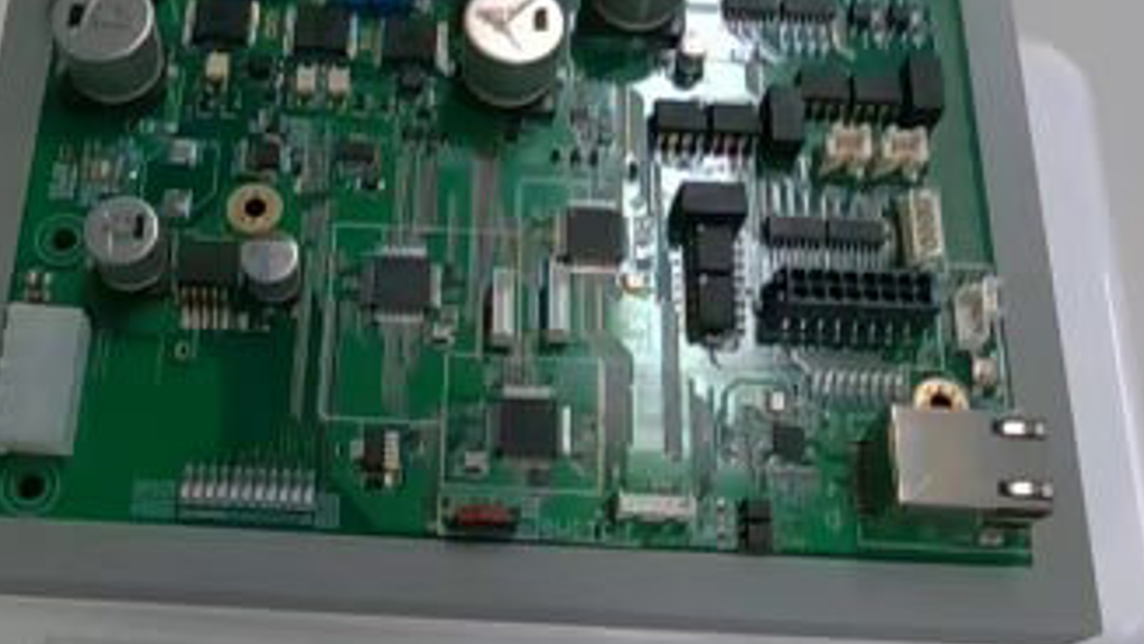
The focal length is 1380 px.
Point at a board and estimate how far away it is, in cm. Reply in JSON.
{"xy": [439, 334], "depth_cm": 23.3}
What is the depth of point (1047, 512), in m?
0.212
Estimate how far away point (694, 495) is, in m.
0.224
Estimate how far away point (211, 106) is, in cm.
25.1
